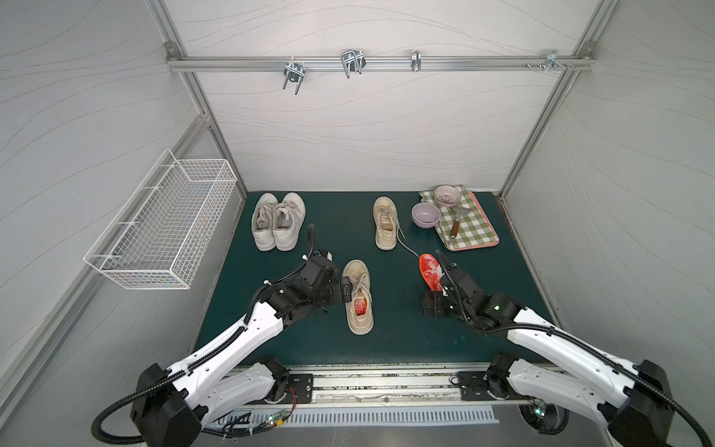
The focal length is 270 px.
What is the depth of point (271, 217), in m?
1.027
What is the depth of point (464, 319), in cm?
59.9
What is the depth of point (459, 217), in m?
1.121
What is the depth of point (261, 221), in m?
1.034
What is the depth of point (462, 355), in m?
0.815
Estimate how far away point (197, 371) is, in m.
0.422
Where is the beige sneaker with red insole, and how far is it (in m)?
(384, 208), 1.079 m
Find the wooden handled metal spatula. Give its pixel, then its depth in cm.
(460, 212), 113.6 cm
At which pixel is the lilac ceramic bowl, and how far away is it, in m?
(425, 215), 1.125 m
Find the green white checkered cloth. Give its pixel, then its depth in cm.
(468, 231), 109.9 cm
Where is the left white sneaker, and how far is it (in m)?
(262, 223), 1.040 m
